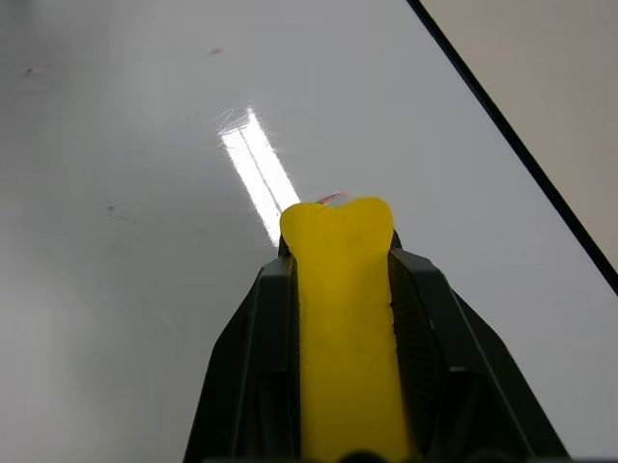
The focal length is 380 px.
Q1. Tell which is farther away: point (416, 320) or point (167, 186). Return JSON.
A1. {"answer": "point (167, 186)"}

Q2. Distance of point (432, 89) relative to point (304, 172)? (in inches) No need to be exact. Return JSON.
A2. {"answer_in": 2}

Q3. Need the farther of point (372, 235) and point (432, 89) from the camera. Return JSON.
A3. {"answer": "point (432, 89)"}

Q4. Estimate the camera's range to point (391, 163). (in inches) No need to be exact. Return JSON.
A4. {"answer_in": 5}

